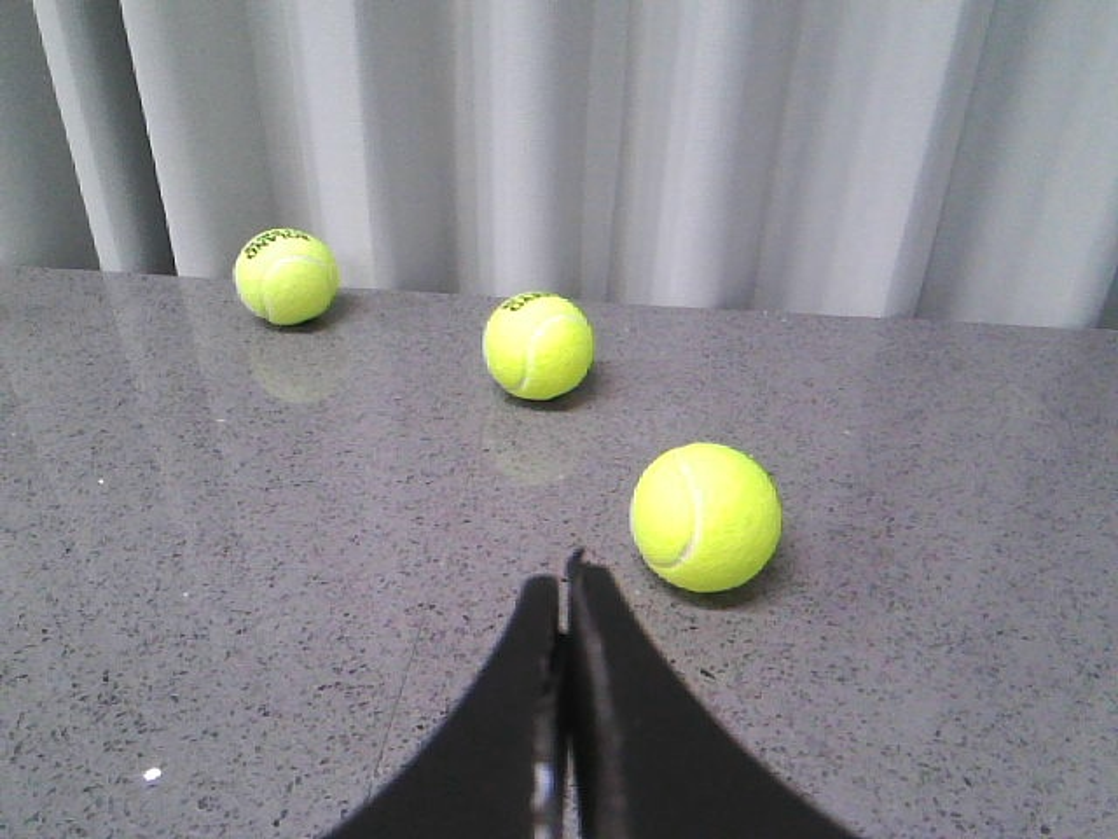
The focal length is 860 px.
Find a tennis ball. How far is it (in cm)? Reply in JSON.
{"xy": [704, 514], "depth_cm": 36.6}
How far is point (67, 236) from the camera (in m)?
0.715
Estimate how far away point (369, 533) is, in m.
0.426
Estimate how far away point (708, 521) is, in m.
0.365
